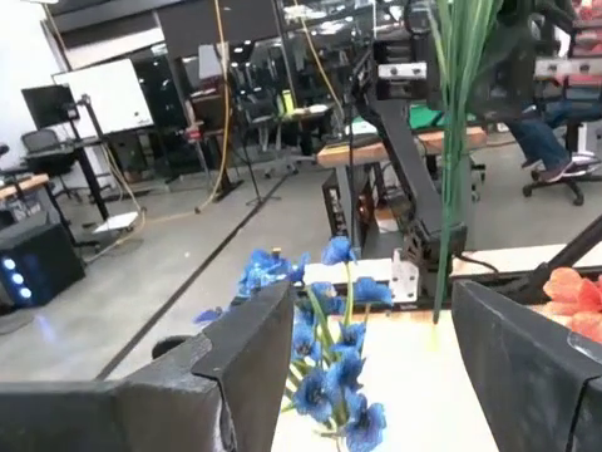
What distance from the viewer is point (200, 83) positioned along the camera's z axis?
15.334 ft

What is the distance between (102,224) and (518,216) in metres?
3.881

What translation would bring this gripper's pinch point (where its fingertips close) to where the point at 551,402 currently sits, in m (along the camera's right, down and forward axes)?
(0.021, 0.009, -0.046)

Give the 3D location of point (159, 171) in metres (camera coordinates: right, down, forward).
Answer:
(-1.806, -0.704, 5.414)

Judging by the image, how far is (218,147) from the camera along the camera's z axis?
471.4 cm

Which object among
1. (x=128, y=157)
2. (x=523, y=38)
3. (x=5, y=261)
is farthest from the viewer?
(x=128, y=157)

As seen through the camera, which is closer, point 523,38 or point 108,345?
point 523,38

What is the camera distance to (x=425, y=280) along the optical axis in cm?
64.5

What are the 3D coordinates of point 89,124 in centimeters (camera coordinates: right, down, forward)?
(-196.2, -94.3, 395.8)

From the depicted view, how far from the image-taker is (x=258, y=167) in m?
5.126

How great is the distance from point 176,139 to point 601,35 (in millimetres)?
5349

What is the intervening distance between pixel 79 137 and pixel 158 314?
7.718 feet

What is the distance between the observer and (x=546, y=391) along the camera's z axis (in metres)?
0.063

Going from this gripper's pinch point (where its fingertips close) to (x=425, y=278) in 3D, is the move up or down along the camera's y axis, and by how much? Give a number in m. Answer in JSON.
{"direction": "down", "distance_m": 0.064}

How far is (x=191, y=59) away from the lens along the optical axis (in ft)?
15.726

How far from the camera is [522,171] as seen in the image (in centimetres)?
357.4

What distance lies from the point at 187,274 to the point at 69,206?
2.818m

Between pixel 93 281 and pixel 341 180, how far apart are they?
2334 mm

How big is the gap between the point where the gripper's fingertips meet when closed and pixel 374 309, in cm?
59.4

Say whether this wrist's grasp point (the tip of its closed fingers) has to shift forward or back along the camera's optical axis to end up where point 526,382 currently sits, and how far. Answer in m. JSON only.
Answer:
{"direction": "back", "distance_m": 0.039}

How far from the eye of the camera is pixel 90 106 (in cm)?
386.2

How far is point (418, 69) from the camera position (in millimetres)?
332

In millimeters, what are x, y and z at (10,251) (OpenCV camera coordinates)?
(-1997, 179, 2959)

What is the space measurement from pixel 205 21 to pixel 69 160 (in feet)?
6.882

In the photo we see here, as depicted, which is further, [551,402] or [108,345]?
[108,345]

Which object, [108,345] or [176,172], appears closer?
[108,345]

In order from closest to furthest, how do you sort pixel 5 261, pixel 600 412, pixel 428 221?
pixel 600 412, pixel 428 221, pixel 5 261
